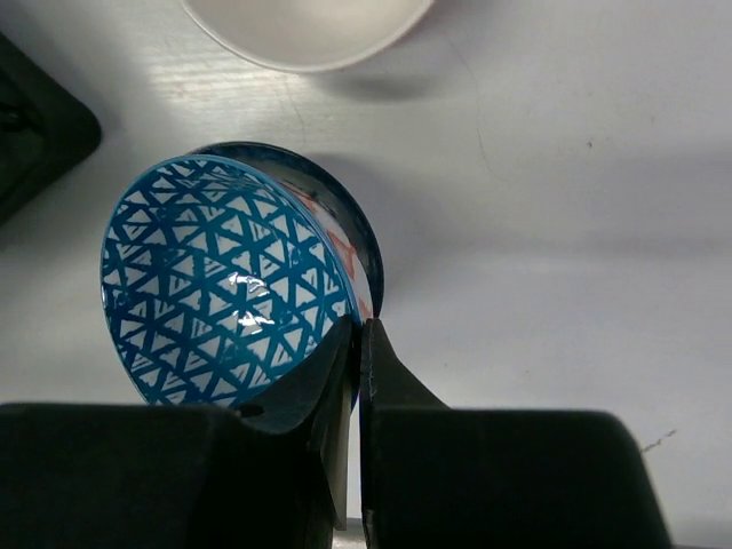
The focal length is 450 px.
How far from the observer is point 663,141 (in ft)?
0.710

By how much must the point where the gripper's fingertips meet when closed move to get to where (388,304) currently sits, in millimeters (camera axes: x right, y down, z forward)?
(13, 0, 110)

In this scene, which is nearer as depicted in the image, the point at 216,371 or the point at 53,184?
the point at 216,371

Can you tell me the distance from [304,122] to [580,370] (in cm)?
20.6

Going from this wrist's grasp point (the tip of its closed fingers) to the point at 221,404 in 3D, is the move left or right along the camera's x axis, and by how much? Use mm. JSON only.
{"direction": "left", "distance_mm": 62}

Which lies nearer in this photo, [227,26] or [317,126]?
[227,26]

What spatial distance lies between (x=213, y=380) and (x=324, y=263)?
0.073 metres

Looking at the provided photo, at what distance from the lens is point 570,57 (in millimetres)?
211

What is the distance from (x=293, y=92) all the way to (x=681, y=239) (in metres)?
0.214

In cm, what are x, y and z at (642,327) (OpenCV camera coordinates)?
(14.7, 3.1, 24.5)

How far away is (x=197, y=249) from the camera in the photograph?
0.654 ft

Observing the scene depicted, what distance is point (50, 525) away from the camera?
0.029 metres

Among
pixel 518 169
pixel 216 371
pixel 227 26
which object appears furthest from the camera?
pixel 518 169

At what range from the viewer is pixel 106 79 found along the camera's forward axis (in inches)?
9.44

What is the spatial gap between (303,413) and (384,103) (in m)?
0.190

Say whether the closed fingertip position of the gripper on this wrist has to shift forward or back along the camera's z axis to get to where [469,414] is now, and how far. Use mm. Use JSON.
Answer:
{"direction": "back", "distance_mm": 116}

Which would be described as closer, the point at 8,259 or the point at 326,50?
the point at 326,50

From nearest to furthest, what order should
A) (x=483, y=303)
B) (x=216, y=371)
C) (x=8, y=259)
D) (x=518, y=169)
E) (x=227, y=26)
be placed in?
(x=227, y=26) < (x=216, y=371) < (x=518, y=169) < (x=483, y=303) < (x=8, y=259)

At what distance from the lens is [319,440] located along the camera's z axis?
6.3 cm

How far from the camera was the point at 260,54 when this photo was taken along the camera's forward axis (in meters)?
0.171

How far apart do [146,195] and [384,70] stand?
12.7cm

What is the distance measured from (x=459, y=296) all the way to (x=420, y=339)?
0.113 ft

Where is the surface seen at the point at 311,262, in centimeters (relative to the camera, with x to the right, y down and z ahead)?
(-2.7, -0.4, 19.5)

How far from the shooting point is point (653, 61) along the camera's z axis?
207 mm

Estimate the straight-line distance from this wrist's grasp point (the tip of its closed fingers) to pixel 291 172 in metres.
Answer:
0.068

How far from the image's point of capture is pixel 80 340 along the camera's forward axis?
29.2 centimetres

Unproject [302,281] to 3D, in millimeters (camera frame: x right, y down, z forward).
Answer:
(-32, 4, 200)
